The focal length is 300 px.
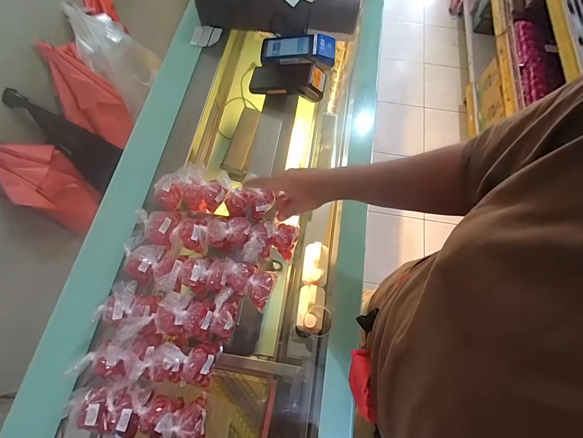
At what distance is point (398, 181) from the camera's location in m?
0.47

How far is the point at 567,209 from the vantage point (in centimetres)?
20.7

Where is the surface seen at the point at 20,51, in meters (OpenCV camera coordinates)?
(-0.788, -0.488, 0.861)

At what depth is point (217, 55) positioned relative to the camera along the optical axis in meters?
0.86

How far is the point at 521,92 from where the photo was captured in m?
1.26

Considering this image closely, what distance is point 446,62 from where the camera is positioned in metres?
1.88

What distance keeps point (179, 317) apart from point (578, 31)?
5.043 feet

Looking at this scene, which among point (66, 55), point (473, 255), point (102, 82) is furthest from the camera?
point (102, 82)

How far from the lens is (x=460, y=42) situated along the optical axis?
189.2 cm

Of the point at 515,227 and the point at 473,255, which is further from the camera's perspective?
the point at 473,255

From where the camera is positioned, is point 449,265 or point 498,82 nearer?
point 449,265

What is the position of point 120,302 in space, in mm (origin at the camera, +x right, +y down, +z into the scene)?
(-313, 153, 542)

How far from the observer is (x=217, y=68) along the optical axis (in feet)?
2.83

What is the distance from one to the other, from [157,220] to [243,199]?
17.6 centimetres

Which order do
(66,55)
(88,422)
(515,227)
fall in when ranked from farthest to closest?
1. (66,55)
2. (88,422)
3. (515,227)

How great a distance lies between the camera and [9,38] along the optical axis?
0.83 meters

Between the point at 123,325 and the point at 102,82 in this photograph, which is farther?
the point at 102,82

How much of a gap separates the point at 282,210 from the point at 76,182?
85.8cm

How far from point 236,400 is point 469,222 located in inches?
26.10

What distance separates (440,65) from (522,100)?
0.79 m

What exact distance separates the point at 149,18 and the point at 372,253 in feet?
5.30

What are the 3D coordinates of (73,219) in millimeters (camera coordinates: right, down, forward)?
(-785, 3, 1066)

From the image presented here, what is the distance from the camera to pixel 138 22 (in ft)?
4.52
